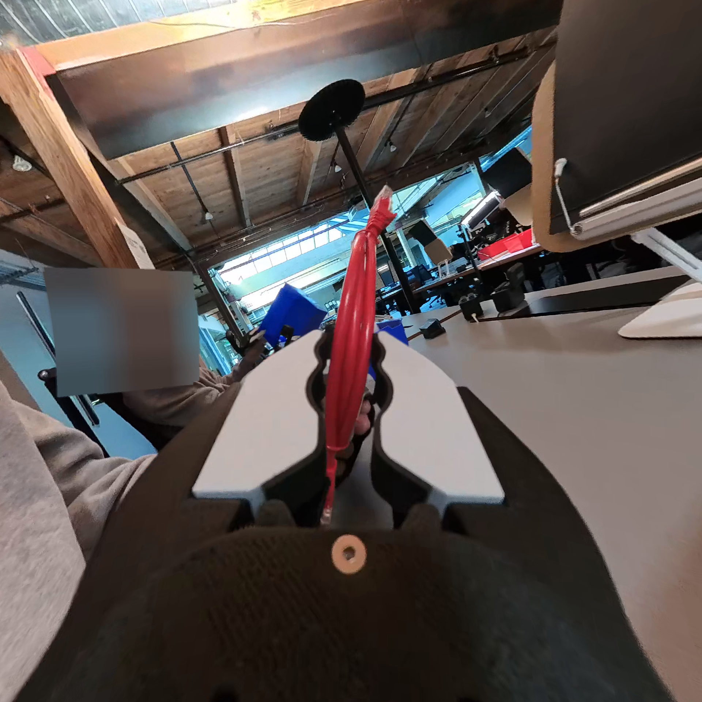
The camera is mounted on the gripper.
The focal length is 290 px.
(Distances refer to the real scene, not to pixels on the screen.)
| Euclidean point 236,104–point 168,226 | 3.15 m |
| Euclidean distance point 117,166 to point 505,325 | 4.05 m |
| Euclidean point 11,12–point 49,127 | 0.43 m |
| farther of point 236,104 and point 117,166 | Point 117,166 |
